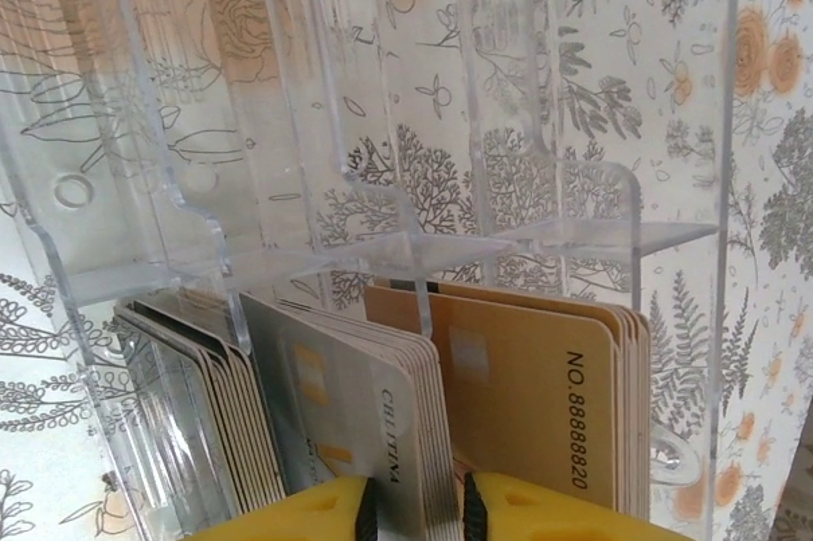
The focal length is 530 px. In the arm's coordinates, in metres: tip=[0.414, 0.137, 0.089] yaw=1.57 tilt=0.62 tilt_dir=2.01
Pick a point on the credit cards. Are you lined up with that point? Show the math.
Credit cards: pixel (384, 420)
Spot straight below the gripper: (421, 498)
Error right in the image ≈ -0.008 m
Error up in the image ≈ 0.017 m
Image right, in the arm's axes = (cos(yaw), sin(yaw)) = (cos(1.57), sin(1.57)) = (0.001, 1.000)
Image up, in the arm's axes = (-sin(yaw), cos(yaw)) = (-1.000, 0.001)
Move = error right · image right + error up · image up = -0.008 · (0.001, 1.000) + 0.017 · (-1.000, 0.001) = (-0.017, -0.008) m
New position = tip + move = (0.414, 0.137) + (-0.017, -0.008) = (0.397, 0.129) m
Length of the move = √((-0.017)² + (-0.008)²) = 0.019 m
Lined up (within 0.02 m)? 0.019 < 0.02, so yes
